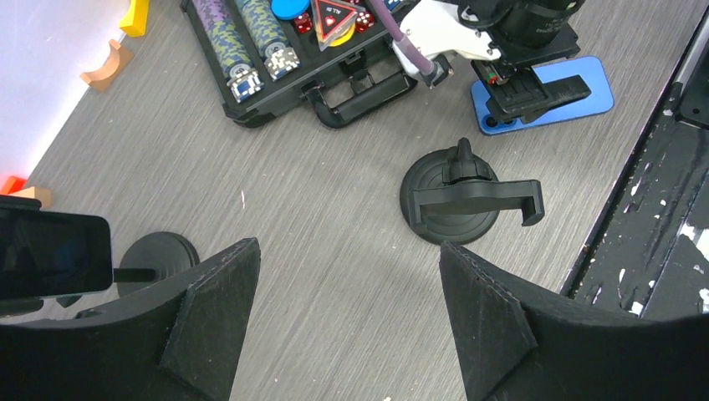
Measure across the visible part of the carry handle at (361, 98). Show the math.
Physical size ≈ 12.8 cm
Edge pixels: (314, 111), (416, 83)
Apparent size = √((416 - 314)² + (111 - 83)²) = 106 px
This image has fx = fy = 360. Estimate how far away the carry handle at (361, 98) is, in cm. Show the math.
Depth = focal length · physical size / apparent size = 360 · 12.8 / 106 = 43.5 cm
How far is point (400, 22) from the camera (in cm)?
41.8
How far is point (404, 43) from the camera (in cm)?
28.8
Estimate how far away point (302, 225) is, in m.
0.45
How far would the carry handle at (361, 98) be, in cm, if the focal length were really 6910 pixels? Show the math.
Depth = focal length · physical size / apparent size = 6910 · 12.8 / 106 = 834.4 cm
